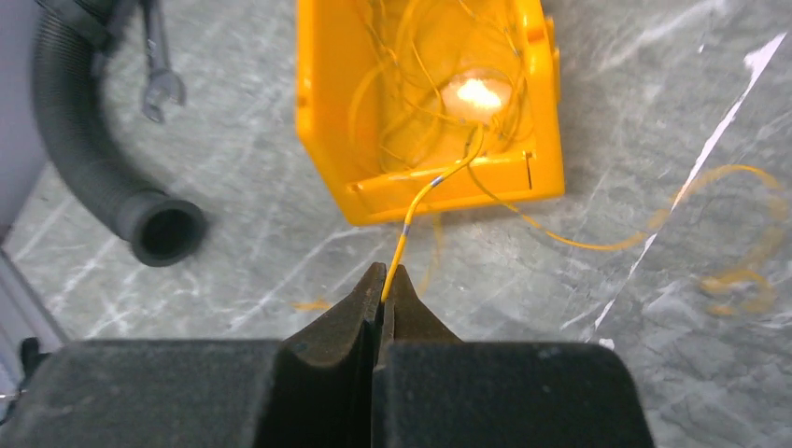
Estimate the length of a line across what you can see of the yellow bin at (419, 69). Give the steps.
True span ≈ 12.3 cm
Edges: (296, 112), (556, 112)
Span in pixels = 556 - 296 = 260 px
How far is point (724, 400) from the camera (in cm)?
18.4
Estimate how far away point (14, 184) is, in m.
0.446
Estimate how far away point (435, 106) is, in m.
0.259
